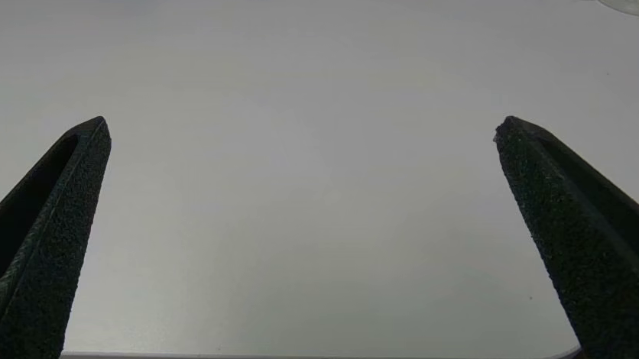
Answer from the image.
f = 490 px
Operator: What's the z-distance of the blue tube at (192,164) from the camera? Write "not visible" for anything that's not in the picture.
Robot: not visible
